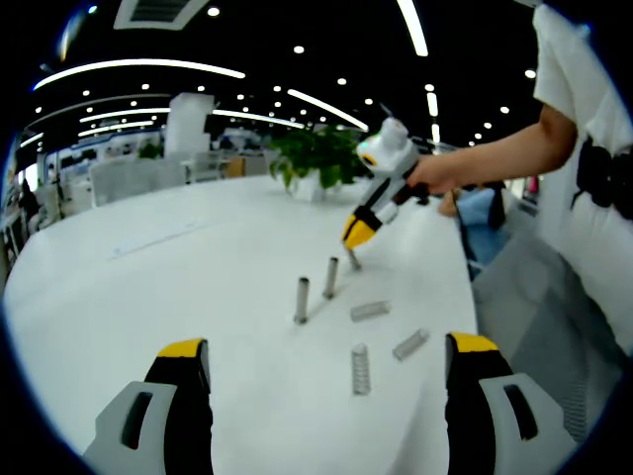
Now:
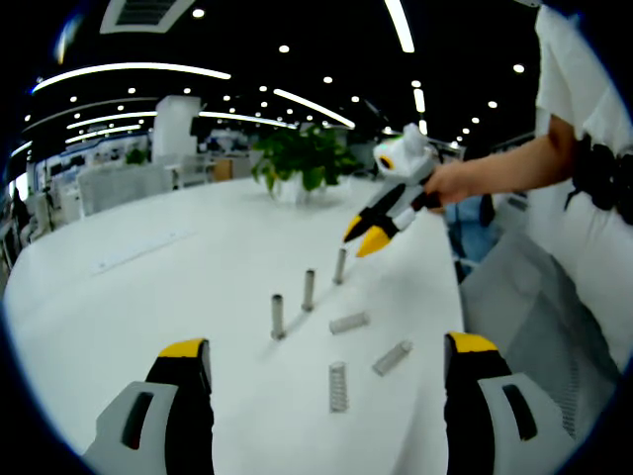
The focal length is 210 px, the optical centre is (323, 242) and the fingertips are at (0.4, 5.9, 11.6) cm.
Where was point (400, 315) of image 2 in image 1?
[417, 305]
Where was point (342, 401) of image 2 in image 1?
[365, 384]
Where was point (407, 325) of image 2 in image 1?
[425, 314]
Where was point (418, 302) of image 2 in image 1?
[434, 294]
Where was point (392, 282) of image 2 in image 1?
[408, 275]
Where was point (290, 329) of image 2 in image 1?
[312, 314]
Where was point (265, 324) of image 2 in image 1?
[287, 309]
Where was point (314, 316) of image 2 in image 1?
[335, 303]
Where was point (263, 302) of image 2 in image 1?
[285, 289]
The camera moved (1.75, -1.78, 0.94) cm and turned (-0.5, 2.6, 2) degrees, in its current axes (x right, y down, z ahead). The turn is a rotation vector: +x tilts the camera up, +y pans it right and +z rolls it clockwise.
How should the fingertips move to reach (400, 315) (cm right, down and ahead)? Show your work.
Same point in image 1: (417, 305)
Lens distortion: small
Corrected for the turn = (417, 305) rotated by (0.5, -2.6, -2) degrees = (408, 299)
Parallax in y = 299 - 315 = -16 px
Pixels from centre = 299 - 242 = 57 px
Depth = (focal length × move down - pixels from centre × move ahead) / parallax = (210 × (-1.78) - 57 × 0.94) / (-16) = (-373.8 - 53.58) / (-16) = -427.38 / (-16) = 26.7 cm
Right of the camera ≈ 10.7 cm
Down from the camera ≈ 10.2 cm
From the fingertips = (right, down, depth) - fingertips = (10.7, 10.2, 26.7) - (0.4, 5.9, 11.6) = (10.3, 4.3, 15.1) cm
Would closing now pinch that exact spot? no
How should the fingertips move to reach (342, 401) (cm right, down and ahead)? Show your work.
Same point in image 1: (365, 384)
Lens distortion: too large to triangulate
Depth by eye ≈ 15.1 cm
Right of the camera ≈ 1.7 cm
Down from the camera ≈ 14.5 cm
From the fingertips = (right, down, depth) - fingertips = (1.7, 14.5, 15.1) - (0.4, 5.9, 11.6) = (1.3, 8.6, 3.5) cm
Would closing now pinch that exact spot? no
